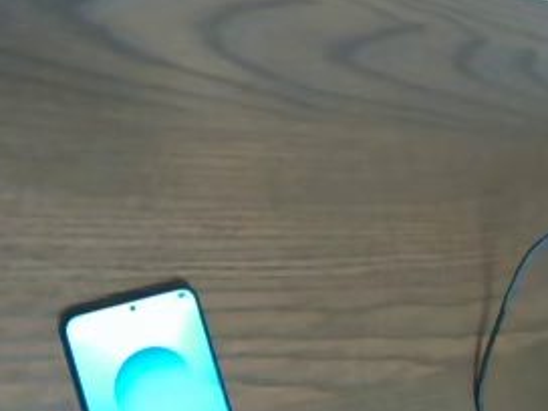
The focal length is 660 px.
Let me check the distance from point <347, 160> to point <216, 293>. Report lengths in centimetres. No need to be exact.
That's roughly 14 cm.
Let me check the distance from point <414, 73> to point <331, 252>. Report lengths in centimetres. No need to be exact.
That's roughly 18 cm.
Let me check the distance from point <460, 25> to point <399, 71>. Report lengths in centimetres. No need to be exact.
That's roughly 10 cm.
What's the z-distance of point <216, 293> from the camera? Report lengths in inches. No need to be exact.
I'd estimate 16 in.
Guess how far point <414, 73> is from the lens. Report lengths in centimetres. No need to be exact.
The camera is 54 cm from point <414, 73>.
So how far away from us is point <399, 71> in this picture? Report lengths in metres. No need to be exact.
Maybe 0.53 m.
